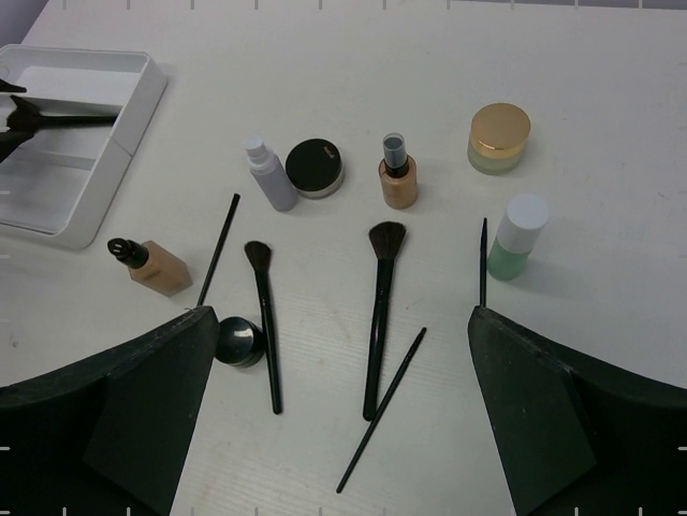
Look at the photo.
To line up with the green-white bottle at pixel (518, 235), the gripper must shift right.
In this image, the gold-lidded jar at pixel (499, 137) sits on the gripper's right.
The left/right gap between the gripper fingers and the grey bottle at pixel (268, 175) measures 70 millimeters left.
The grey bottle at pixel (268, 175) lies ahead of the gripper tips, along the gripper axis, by 243 millimeters.
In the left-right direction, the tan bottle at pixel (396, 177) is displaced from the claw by 52 millimeters right.
